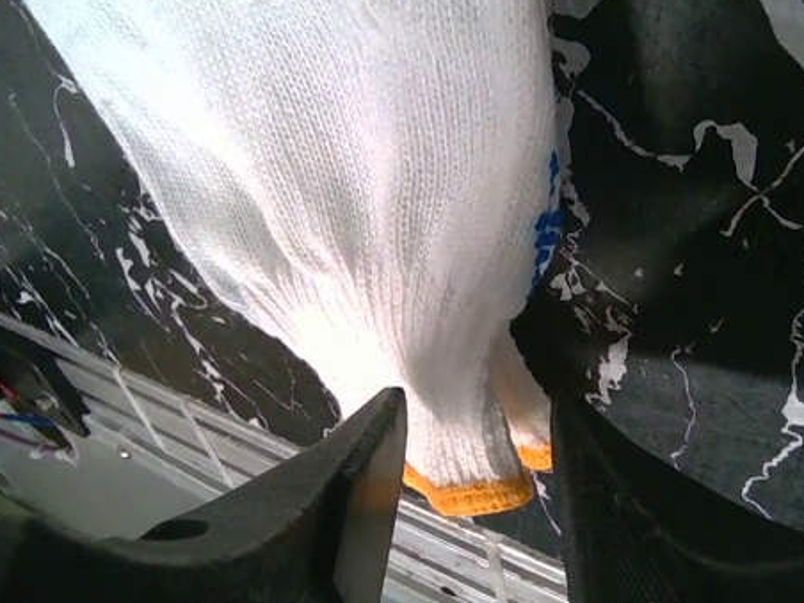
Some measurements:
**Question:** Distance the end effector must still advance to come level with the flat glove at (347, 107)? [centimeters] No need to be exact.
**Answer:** approximately 3 cm

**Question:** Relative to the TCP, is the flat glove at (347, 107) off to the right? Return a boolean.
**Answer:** false

